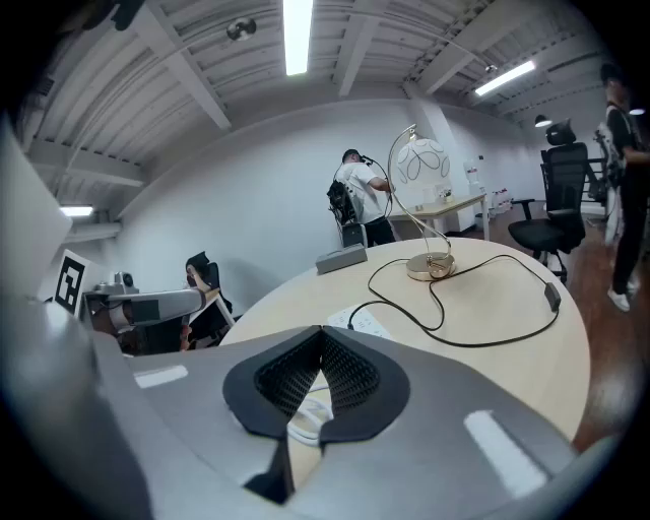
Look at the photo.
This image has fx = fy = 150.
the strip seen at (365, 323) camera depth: 0.9 ft.
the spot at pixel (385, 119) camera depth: 5.9 ft.
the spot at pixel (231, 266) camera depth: 5.9 ft.
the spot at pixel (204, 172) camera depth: 5.1 ft.
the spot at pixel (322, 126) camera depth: 5.6 ft.
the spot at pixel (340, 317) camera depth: 1.1 ft.
